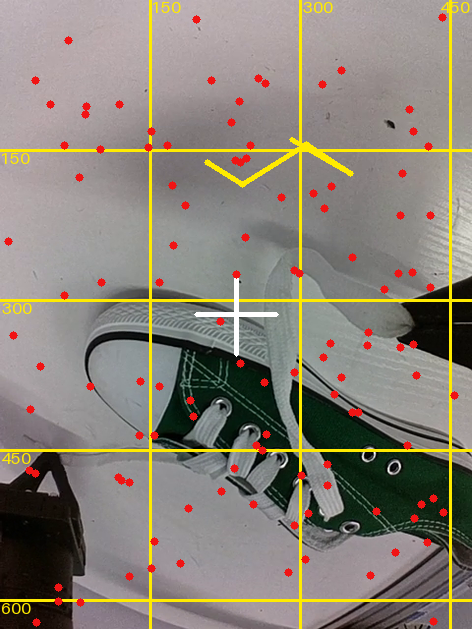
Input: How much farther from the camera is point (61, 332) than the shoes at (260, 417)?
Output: From the viewpoint, point (61, 332) is farther than the shoes at (260, 417) by approximately 6.3 cm.
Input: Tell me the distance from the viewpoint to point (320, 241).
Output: The z-distance from the camera to point (320, 241) is 15.3 cm.
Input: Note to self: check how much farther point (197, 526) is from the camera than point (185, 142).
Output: In this image, point (197, 526) is behind point (185, 142) by roughly 11.8 cm.
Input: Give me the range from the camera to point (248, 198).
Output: The scene depth at point (248, 198) is 15.2 cm.
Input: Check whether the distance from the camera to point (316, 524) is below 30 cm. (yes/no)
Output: yes
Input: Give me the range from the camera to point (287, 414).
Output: From the lens, point (287, 414) is about 14.2 cm away.
